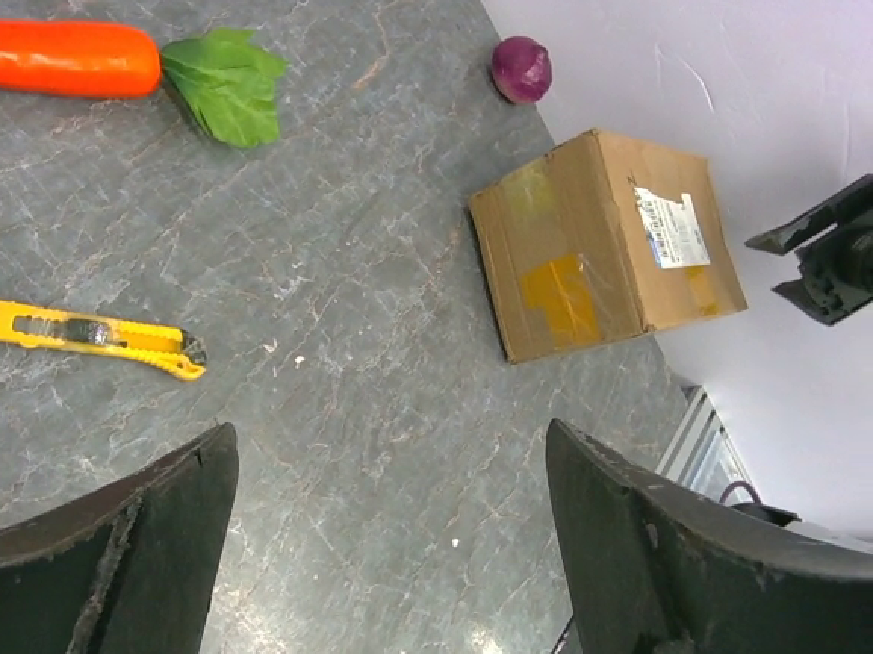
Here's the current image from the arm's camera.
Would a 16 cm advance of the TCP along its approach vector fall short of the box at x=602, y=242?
yes
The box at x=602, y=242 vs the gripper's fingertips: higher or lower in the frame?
In the frame, the box at x=602, y=242 appears higher than the gripper's fingertips.
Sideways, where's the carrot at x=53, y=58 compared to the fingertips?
Something like 20.2 cm to the left.
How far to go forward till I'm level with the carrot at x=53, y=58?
The carrot at x=53, y=58: 28.4 cm.
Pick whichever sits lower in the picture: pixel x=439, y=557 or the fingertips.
Pixel x=439, y=557 is lower in the picture.
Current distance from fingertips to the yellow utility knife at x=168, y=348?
Around 27.3 cm, I'd say.
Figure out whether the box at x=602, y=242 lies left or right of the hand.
Confirmed: right.
